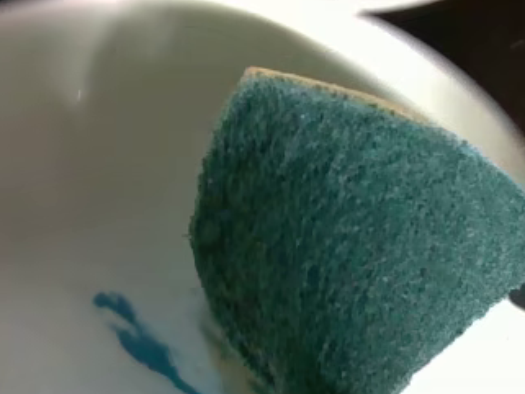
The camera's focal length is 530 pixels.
**In this image, is the dark green scouring sponge narrower than 100 mm?**
Yes

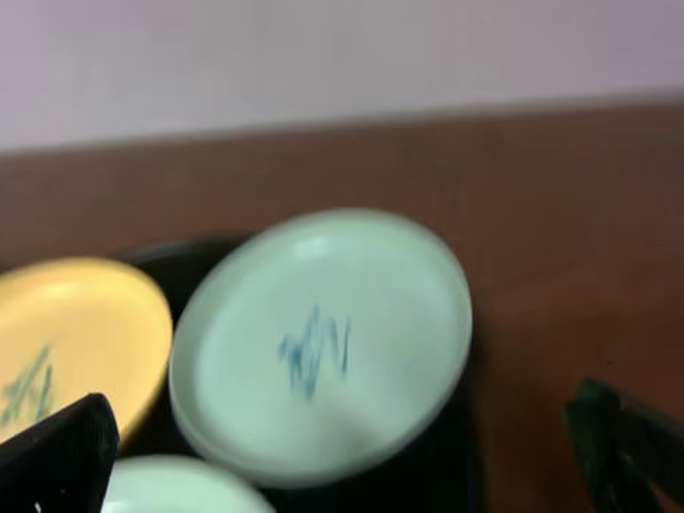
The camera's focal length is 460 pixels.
**In this image, is the scribbled mint-blue plate located at column 325, row 325 narrower than 400 mm?**
Yes

